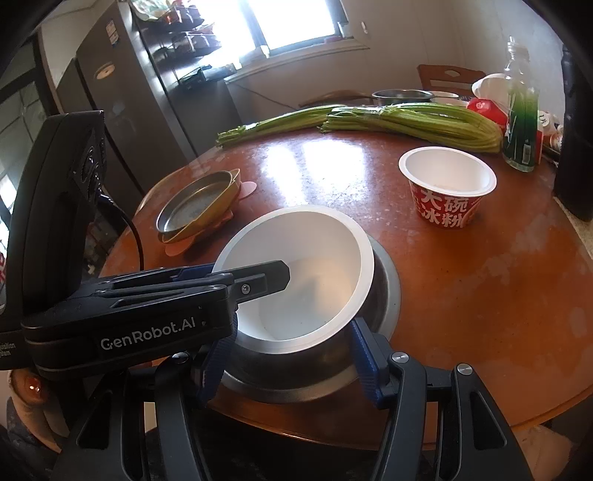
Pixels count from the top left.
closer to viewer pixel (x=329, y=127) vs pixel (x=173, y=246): Pixel (x=173, y=246)
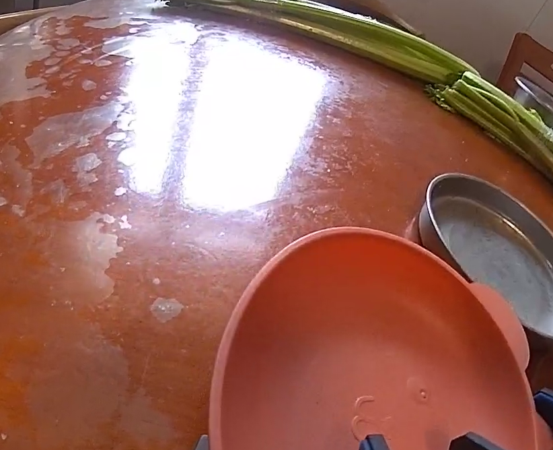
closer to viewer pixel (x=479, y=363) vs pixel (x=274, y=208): Pixel (x=479, y=363)
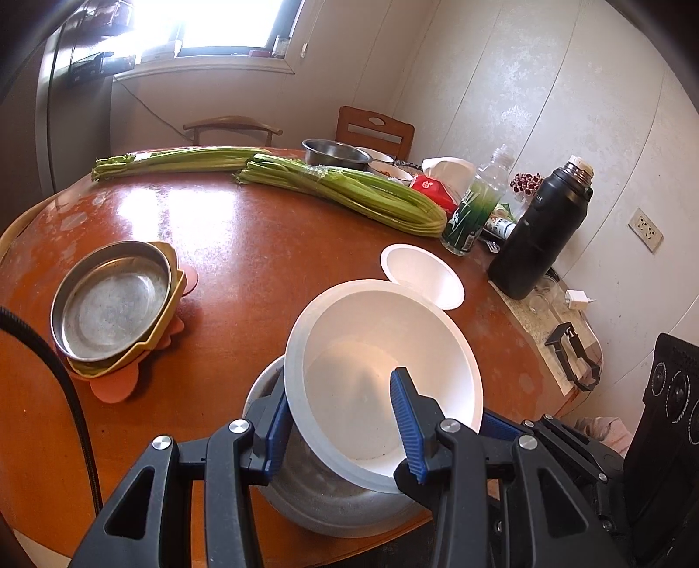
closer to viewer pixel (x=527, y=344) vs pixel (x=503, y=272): Pixel (x=527, y=344)
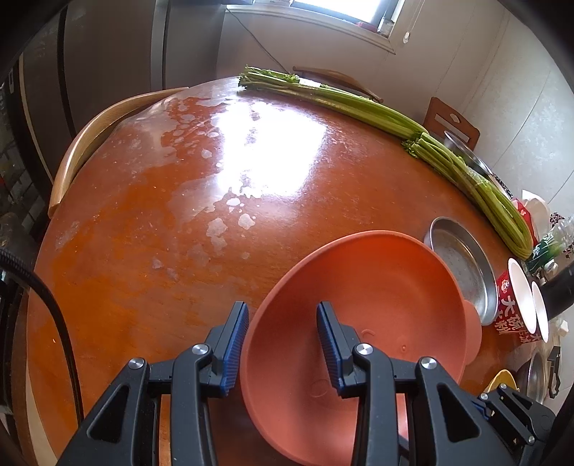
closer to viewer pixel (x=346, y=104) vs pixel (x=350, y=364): Pixel (x=350, y=364)
